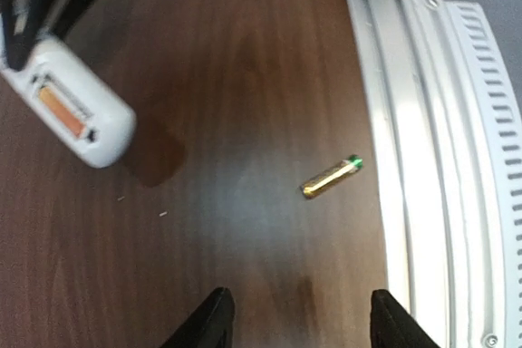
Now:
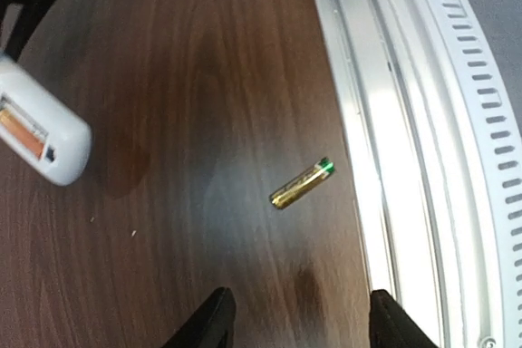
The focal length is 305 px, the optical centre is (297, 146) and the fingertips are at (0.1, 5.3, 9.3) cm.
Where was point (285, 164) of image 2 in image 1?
[317, 159]
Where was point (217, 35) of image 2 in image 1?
[258, 36]
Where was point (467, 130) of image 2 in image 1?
[481, 141]
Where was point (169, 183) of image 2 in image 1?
[202, 170]
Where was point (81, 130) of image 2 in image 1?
[125, 114]
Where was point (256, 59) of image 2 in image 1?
[294, 61]
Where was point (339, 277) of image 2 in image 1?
[359, 269]
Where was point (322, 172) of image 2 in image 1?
[351, 166]
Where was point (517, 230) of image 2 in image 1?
[521, 236]
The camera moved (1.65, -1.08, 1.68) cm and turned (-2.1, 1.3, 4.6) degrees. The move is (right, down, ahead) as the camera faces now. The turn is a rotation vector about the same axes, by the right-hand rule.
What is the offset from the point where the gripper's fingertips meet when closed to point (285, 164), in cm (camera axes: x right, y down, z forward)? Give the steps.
Match in image 1: (317, 159)
Lens distortion: small
With the camera's turn undone = (317, 159) rotated by (2.1, -1.3, -4.6) degrees = (311, 146)
Disparity in x = 311 - 285 = 26 px
Pixels from centre = 311 - 297 = 14 px
Depth = (focal length * move right - pixels from centre * move ahead) / disparity = (305 * 1.65 - 14 * 1.68) / 26 = (503.25 - 23.52) / 26 = 479.73 / 26 = 18.5 cm
Right of the camera = (x - centre x) * depth / focal length = (285 - 297) * 18.5 / 305 = -0.7 cm
Down from the camera = (y - centre y) * depth / focal length = (164 - 146) * 18.5 / 305 = 1.1 cm
From the fingertips = (right, down, depth) - fingertips = (-0.7, 1.1, 18.5) - (0.1, 5.3, 9.3) = (-0.8, -4.2, 9.2) cm
Between the fingers? no
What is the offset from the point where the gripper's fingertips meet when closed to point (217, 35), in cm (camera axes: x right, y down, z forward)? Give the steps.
Match in image 1: (258, 36)
Lens distortion: too large to triangulate
Estimated depth ~ 22.2 cm
Right of the camera ~ -6.2 cm
Down from the camera ~ -8.6 cm
From the fingertips = (right, down, depth) - fingertips = (-6.2, -8.6, 22.2) - (0.1, 5.3, 9.3) = (-6.3, -13.9, 12.9) cm
Between the fingers? no
